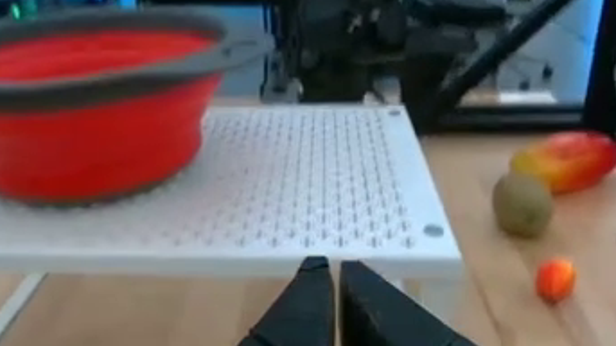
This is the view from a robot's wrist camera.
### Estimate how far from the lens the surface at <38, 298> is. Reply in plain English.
It's roughly 459 mm from the lens.

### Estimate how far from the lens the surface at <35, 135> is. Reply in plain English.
It's roughly 262 mm from the lens.

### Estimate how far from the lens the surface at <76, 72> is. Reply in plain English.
It's roughly 412 mm from the lens.

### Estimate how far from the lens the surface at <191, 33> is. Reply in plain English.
It's roughly 390 mm from the lens.

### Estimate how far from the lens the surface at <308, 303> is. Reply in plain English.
It's roughly 84 mm from the lens.

